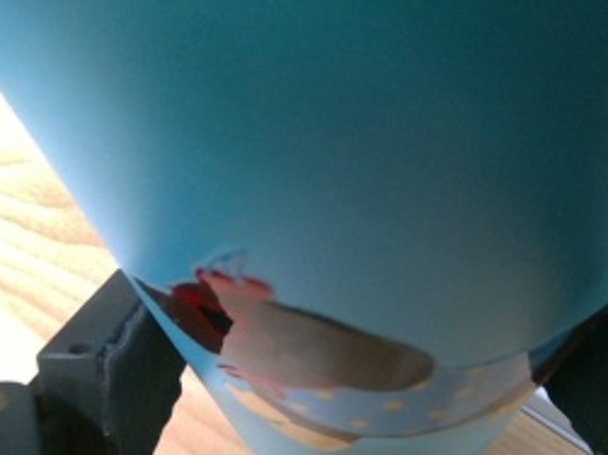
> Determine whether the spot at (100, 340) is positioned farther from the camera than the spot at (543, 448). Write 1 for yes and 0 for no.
0
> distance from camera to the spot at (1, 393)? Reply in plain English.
It's roughly 2.5 in from the lens.
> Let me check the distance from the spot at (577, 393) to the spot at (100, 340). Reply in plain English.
They're about 2.9 in apart.
